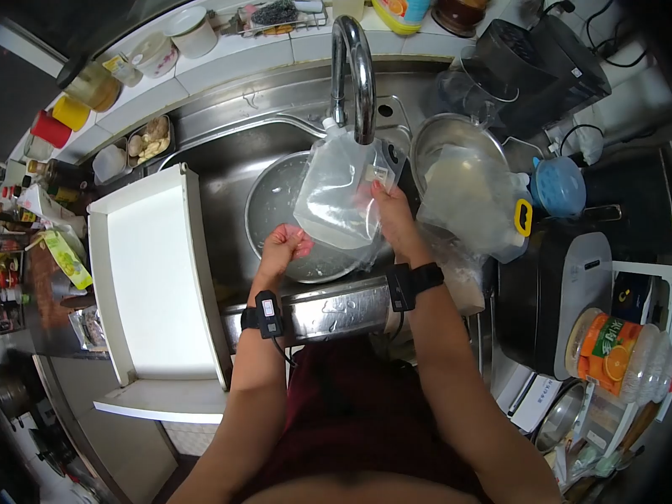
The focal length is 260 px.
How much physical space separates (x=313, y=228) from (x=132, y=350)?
21.83 inches

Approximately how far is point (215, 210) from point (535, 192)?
2.821 ft

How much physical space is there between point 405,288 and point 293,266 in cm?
30.5

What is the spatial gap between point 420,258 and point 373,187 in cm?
14.7

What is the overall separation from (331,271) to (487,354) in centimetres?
45.4

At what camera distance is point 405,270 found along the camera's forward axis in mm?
368

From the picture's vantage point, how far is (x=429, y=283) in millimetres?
375

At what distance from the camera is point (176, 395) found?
1.323 ft

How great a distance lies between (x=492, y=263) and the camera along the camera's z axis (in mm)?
504

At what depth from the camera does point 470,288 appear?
0.500 meters

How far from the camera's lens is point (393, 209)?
0.417 m

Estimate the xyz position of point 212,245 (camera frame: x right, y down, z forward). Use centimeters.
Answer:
(-35.5, -2.0, 68.7)

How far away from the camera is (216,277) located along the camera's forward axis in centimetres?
67.9

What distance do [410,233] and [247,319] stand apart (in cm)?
30.1

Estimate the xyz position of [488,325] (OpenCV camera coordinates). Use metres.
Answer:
(0.371, 0.173, 0.528)

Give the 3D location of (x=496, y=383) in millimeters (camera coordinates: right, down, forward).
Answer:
(420, 329, 508)

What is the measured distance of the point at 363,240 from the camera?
48.1 centimetres

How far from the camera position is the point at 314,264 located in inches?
23.25
